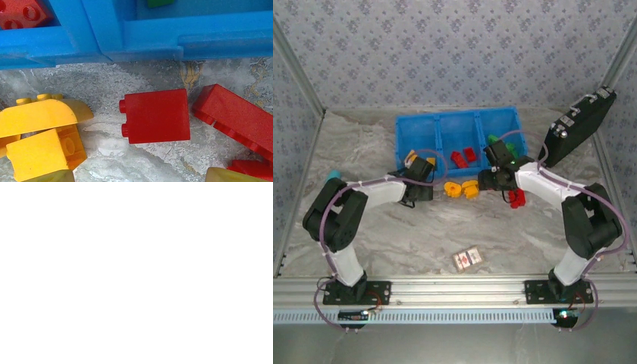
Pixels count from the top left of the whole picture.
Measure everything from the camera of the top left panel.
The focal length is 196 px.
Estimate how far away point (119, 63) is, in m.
0.153
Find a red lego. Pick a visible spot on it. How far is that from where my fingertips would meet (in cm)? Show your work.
Where the fingertips would meet: at (140, 177), depth ≈ 9.3 cm
Red lego: at (155, 115), depth ≈ 12.1 cm
Forward = object depth - fingertip depth = 12.1 - 9.3 = 2.8 cm
Right of the fingertips ≈ 0.9 cm
Down from the fingertips ≈ -2.9 cm
Total distance = sqrt(forward^2 + right^2 + down^2) = sqrt(2.8^2 + 0.9^2 + (-2.9)^2) = 4.1 cm
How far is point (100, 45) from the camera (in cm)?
9.2
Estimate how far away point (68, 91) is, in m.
0.159
